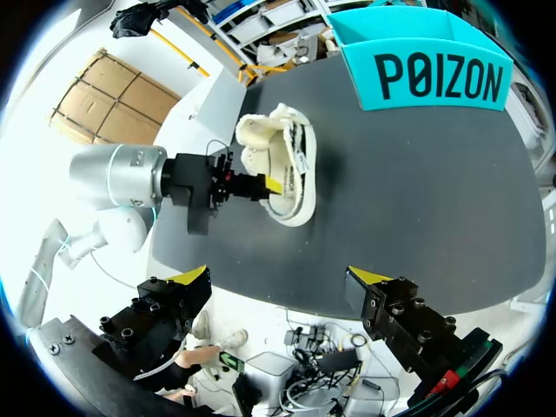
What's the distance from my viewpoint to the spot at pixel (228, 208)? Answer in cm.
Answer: Roughly 42.3 centimetres from the viewpoint.
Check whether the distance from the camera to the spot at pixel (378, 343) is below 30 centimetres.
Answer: no
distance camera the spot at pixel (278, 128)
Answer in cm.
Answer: It's 31.0 centimetres away.
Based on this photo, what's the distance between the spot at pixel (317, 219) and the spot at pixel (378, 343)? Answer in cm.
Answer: It's about 82.1 centimetres.
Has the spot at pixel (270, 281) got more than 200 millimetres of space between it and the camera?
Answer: yes
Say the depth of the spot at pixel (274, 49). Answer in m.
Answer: That's 1.812 metres.
